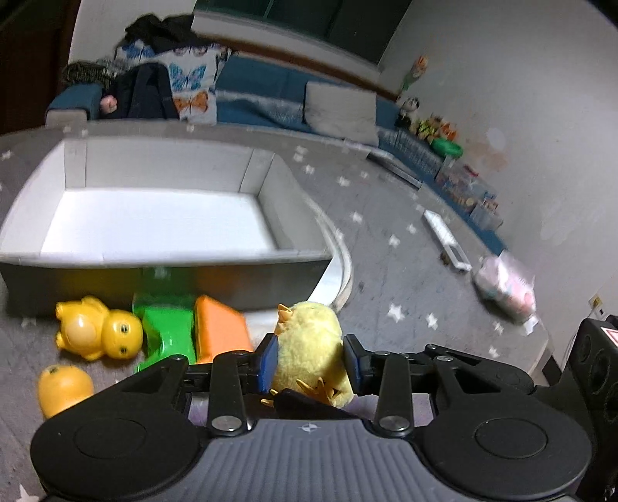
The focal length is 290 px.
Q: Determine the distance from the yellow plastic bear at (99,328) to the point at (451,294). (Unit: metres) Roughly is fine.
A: about 0.45 metres
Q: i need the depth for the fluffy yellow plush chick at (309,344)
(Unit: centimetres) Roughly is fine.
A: about 15 centimetres
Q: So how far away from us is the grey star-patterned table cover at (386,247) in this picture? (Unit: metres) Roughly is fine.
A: about 0.43 metres
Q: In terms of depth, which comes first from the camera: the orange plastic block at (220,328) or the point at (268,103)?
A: the orange plastic block at (220,328)
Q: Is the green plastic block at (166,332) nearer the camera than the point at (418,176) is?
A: yes
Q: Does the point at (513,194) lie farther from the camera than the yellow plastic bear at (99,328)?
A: yes
